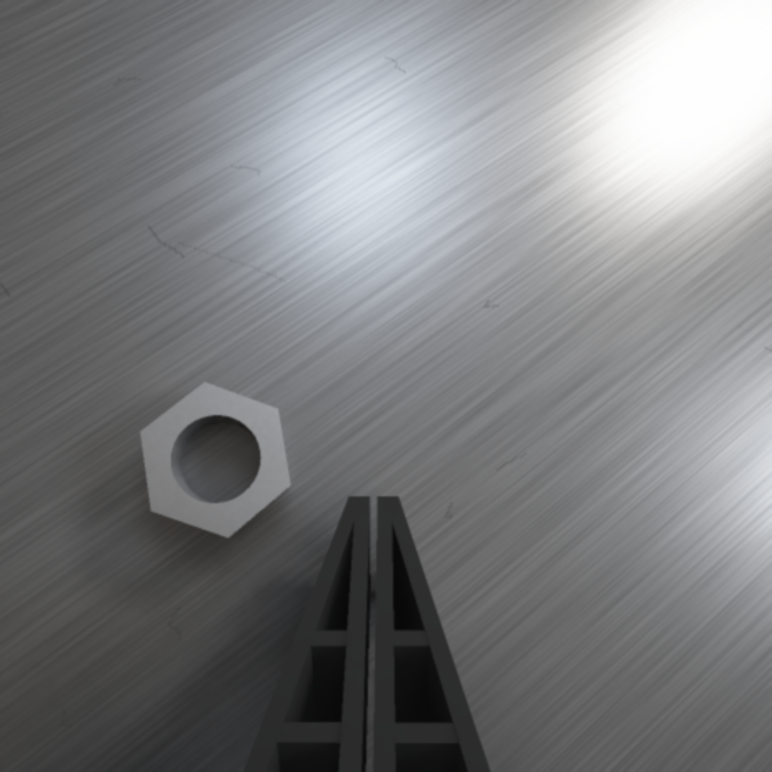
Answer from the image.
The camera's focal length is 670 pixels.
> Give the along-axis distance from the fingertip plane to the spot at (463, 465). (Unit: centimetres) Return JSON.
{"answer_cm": 1.4}
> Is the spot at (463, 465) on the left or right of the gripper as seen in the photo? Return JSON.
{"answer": "right"}
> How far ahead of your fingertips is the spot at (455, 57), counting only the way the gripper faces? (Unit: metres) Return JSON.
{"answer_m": 0.061}
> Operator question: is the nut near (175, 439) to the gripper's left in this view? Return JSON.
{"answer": true}
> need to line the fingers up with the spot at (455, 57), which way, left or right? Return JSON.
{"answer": "right"}
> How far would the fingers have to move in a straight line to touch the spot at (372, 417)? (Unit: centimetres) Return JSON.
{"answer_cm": 2.1}
